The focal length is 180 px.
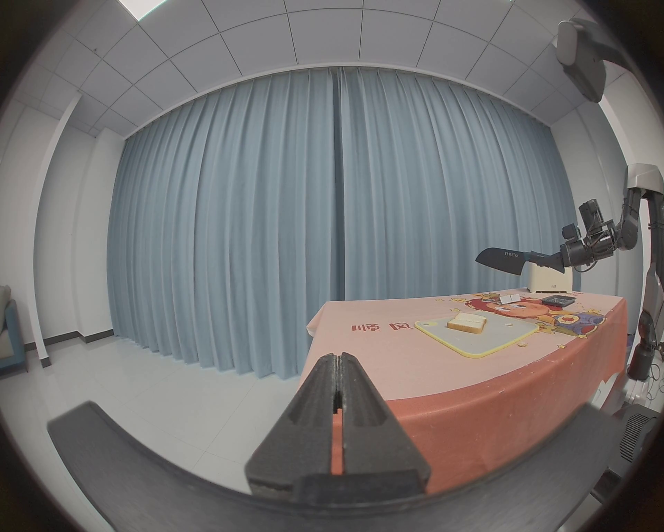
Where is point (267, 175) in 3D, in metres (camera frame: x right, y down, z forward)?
(-0.503, -0.698, 1.259)

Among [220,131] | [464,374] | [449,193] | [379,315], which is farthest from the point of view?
[220,131]

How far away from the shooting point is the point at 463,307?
50.4 centimetres

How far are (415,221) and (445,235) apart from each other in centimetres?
25.6

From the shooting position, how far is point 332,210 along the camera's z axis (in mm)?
1180

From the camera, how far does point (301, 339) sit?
48.43 inches

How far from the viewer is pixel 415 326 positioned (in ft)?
1.251

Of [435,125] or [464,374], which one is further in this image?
[435,125]

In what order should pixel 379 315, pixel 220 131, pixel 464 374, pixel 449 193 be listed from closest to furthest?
1. pixel 464 374
2. pixel 379 315
3. pixel 449 193
4. pixel 220 131

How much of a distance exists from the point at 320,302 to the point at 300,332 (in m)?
0.266

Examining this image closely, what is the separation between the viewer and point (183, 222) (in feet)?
4.134

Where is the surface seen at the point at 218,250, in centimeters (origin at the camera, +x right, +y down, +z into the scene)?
(-89.0, -11.3, 125.9)

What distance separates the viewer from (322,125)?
3.986 feet

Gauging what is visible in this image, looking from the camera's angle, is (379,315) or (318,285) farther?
(318,285)

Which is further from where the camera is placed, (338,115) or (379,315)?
(338,115)

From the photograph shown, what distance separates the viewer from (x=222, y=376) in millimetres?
1192

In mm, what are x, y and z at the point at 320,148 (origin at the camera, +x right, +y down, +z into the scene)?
(-89, -890, 1214)

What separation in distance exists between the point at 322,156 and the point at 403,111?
88.5 cm

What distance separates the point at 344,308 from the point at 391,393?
16.97 inches

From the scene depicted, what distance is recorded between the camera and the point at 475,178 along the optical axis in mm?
1150

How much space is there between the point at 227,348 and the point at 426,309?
4.960 feet

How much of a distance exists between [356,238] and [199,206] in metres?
1.336

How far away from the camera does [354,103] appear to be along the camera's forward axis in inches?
47.60
